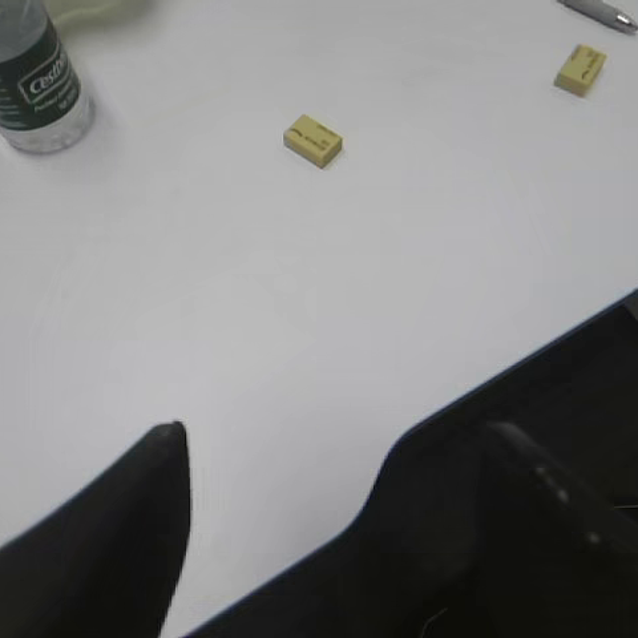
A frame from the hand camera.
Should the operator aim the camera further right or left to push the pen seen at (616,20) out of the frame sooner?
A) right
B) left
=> B
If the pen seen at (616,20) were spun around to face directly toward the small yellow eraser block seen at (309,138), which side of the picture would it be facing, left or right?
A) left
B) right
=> A
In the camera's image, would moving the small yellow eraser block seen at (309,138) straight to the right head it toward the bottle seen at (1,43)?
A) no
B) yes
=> A
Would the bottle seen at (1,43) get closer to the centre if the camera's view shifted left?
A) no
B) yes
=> B
